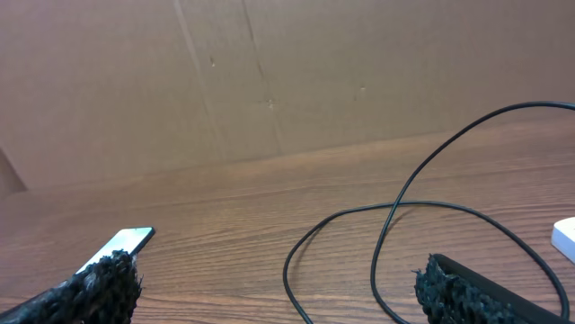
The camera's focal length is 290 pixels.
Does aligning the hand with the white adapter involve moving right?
Yes.

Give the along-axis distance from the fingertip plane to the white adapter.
Roughly 15.5 centimetres.

